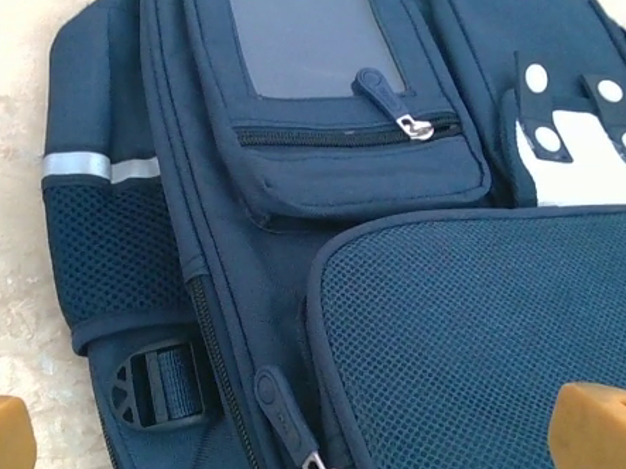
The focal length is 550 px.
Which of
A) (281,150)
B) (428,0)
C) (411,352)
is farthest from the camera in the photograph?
(428,0)

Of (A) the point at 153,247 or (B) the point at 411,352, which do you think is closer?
(B) the point at 411,352

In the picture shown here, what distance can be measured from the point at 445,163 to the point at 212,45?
114mm

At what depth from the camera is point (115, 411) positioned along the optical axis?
20.9 centimetres

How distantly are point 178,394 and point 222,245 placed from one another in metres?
0.063

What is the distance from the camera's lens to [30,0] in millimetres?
290

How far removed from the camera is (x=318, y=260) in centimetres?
17.9

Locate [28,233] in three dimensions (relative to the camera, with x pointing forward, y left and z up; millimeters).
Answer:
(251, 134, 0)

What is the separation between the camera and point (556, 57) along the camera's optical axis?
30.3 centimetres

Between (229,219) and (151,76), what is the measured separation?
0.082 meters

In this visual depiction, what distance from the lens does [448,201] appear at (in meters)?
0.234

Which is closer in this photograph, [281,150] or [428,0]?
[281,150]

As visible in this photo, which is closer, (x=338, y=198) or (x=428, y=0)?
(x=338, y=198)

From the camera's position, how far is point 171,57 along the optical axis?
0.235 metres

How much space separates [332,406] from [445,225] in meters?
0.081

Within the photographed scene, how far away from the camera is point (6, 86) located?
26.9cm

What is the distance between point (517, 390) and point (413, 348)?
0.120 feet

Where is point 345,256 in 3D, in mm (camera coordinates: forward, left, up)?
(182, -10, -7)

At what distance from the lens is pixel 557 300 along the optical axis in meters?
0.207

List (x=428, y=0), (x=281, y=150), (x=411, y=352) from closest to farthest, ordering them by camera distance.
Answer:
(x=411, y=352), (x=281, y=150), (x=428, y=0)

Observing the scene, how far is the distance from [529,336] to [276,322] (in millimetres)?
87

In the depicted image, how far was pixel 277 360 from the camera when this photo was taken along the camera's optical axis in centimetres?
17.9

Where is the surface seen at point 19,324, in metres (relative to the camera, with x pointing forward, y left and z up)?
(0.238, 0.130, -0.040)
